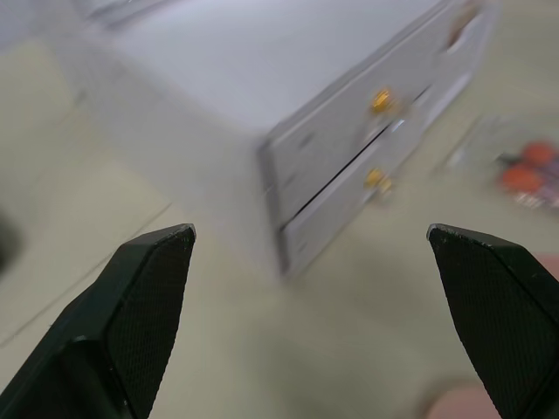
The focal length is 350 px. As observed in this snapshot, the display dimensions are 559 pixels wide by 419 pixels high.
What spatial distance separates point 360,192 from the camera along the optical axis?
0.725 ft

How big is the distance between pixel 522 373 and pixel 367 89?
13.2 centimetres

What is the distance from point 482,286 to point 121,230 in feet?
0.79

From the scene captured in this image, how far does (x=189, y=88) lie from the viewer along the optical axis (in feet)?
0.47

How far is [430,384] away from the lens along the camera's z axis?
167mm

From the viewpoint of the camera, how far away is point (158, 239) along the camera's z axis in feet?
0.26

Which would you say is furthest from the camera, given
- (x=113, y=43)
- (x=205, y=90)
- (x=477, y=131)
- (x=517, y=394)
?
(x=477, y=131)

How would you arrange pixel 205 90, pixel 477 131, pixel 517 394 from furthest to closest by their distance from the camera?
pixel 477 131, pixel 205 90, pixel 517 394

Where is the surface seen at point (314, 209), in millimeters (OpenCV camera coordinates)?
(19, 3, 182)

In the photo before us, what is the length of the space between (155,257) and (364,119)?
0.446 feet

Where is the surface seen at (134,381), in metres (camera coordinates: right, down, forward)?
(-0.026, 0.032, 0.062)

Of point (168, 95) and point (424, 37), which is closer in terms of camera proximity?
point (168, 95)

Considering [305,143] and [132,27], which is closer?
[305,143]

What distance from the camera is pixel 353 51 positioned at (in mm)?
152

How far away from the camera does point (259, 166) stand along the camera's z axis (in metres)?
0.13

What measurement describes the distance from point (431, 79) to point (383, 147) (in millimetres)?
57

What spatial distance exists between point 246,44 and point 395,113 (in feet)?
0.31

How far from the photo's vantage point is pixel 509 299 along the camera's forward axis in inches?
2.62

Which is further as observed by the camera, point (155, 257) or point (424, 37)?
point (424, 37)

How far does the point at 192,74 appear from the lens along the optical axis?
15.1 cm

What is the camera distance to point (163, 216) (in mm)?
258

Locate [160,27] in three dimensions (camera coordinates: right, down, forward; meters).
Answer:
(-0.063, -0.095, 0.184)

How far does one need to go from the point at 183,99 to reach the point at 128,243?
0.08m
